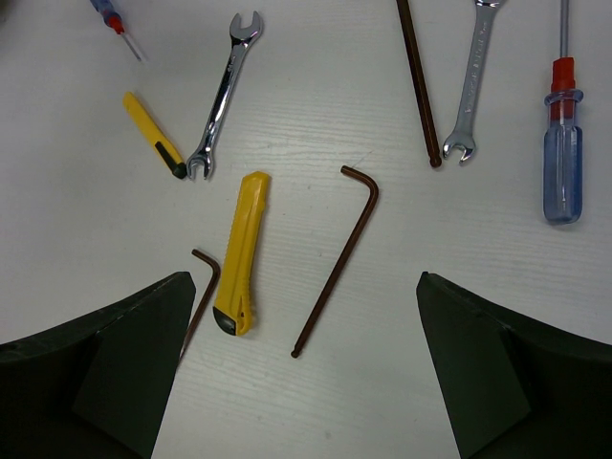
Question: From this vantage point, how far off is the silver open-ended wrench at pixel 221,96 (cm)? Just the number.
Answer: 31.5

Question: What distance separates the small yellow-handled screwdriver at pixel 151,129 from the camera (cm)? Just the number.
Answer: 32.8

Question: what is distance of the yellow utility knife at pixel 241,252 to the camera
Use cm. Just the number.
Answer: 28.8

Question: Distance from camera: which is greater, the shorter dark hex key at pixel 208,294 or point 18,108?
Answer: point 18,108

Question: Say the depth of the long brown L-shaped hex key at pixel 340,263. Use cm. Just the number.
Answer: 27.1

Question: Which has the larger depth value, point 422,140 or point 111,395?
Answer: point 422,140

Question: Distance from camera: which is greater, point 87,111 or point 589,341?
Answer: point 87,111

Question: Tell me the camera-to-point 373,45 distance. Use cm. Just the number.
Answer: 28.1

